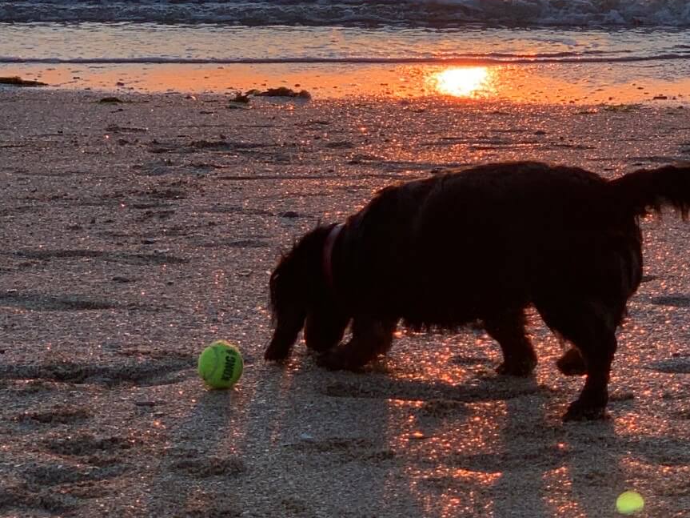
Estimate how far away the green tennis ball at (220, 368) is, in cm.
440.2
